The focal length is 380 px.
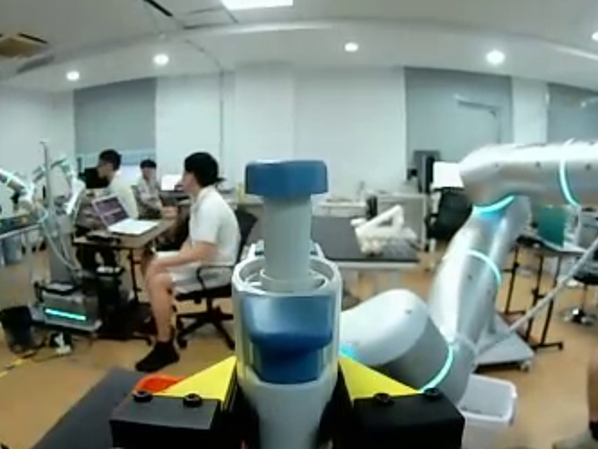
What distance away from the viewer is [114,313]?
265.3 centimetres

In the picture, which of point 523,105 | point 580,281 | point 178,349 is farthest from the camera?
point 523,105

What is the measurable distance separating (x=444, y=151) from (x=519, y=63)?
68.01 inches

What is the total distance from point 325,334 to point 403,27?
3954 millimetres

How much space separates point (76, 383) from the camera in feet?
6.012

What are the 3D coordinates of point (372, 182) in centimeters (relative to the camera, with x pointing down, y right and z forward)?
(-59.3, 104.3, 531.5)

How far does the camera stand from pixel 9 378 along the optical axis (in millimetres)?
1718

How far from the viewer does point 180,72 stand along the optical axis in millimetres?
5081

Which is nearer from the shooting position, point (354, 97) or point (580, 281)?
point (580, 281)

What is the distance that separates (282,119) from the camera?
5078 millimetres

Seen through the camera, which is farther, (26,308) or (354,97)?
(354,97)

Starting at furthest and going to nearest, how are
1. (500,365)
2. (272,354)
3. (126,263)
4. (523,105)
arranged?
1. (523,105)
2. (126,263)
3. (500,365)
4. (272,354)

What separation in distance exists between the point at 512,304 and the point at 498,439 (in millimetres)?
2080

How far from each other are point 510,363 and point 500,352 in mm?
148

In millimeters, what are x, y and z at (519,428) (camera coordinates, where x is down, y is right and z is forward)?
(1014, 1106, 1468)

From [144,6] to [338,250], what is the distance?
2.675m

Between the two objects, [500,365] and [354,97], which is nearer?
[500,365]

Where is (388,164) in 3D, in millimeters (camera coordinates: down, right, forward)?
(-850, 1280, 5284)

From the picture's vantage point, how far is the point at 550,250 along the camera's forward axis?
2.052m

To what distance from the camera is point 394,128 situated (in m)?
5.193

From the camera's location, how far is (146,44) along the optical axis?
11.570 ft

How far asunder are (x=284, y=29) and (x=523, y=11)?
2.357m

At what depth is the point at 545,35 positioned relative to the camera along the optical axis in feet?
10.112
